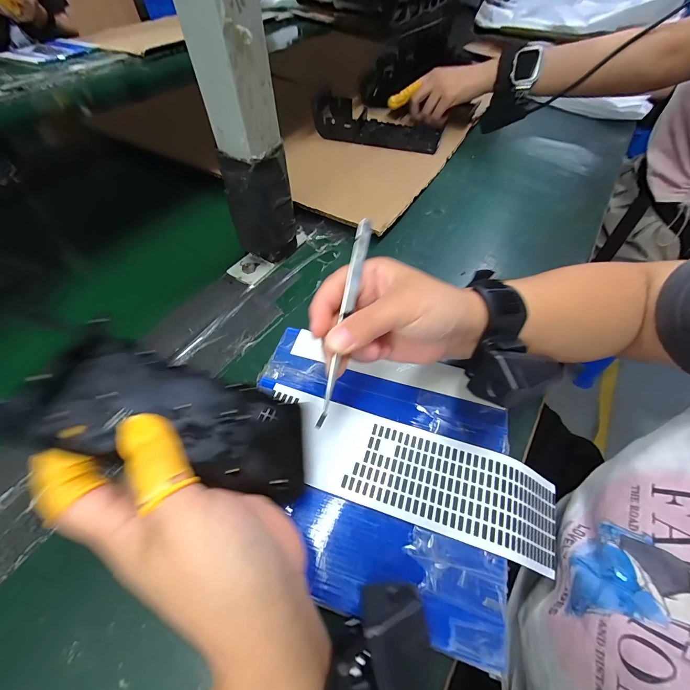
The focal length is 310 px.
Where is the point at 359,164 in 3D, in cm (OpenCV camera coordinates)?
(2.5, -30.6, 53.0)

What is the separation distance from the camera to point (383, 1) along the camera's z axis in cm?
100.8

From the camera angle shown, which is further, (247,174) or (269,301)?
(269,301)

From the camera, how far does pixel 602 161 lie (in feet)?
1.905

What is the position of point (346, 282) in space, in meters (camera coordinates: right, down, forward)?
(0.001, -0.041, 0.203)

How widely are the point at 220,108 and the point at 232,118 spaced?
1.1cm

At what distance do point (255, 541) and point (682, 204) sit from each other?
987mm

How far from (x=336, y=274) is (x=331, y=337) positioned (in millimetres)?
48

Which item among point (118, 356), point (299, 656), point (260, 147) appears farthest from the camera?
point (260, 147)

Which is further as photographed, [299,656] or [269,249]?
[269,249]

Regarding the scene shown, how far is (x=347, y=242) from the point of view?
0.393m

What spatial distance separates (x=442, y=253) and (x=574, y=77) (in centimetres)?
40.2

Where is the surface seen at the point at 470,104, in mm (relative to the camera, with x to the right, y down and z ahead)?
(218, -418, 542)

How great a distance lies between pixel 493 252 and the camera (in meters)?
0.389

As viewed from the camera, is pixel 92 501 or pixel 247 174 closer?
pixel 92 501

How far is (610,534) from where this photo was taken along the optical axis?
0.686ft

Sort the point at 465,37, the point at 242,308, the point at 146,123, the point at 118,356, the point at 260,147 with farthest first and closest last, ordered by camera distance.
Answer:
the point at 465,37 → the point at 146,123 → the point at 242,308 → the point at 260,147 → the point at 118,356

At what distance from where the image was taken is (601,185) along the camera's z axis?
536mm

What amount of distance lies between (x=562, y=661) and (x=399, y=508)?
119 millimetres

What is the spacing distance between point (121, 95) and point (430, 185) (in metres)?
0.957

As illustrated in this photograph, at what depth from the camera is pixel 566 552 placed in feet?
0.741

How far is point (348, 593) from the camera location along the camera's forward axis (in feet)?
0.633

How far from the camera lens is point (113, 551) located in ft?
0.409
